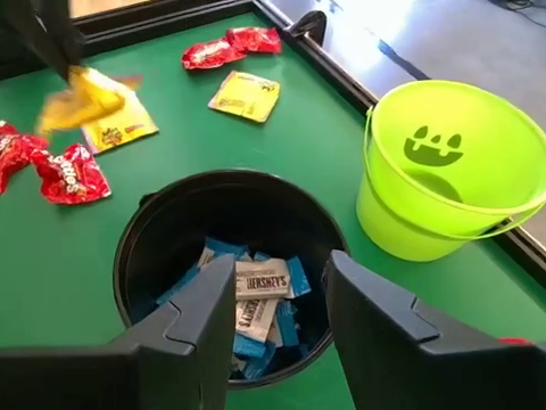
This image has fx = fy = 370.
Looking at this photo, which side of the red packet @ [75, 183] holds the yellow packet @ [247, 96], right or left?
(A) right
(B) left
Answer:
A
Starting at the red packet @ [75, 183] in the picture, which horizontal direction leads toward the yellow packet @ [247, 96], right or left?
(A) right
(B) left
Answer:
A
